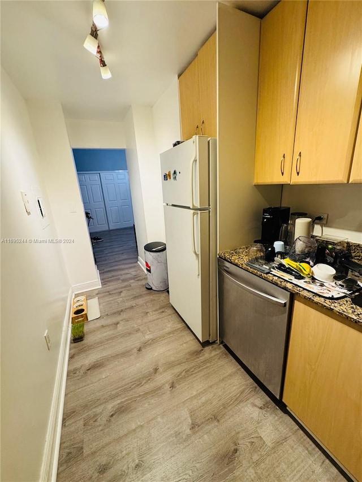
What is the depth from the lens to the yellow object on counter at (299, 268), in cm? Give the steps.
Edges: (283, 259), (312, 274)
True size across the view: about 18.9 cm
Size in pixels = sqrt((312 - 283)^2 + (274 - 259)^2) = 33 px
Focal length: about 190 px
Depth = focal length * true size / size in pixels = 190 * 18.9 / 33 = 108.8 cm
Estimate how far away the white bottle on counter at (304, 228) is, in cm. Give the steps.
Edges: (303, 217), (303, 237)
True size across the view: about 14.1 cm
Size in pixels = 237 - 217 = 20 px
Depth = focal length * true size / size in pixels = 190 * 14.1 / 20 = 133.9 cm
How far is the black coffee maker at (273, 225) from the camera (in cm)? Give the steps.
Edges: (272, 206), (272, 244)
True size across the view: about 30.7 cm
Size in pixels = 244 - 206 = 38 px
Depth = focal length * true size / size in pixels = 190 * 30.7 / 38 = 153.5 cm
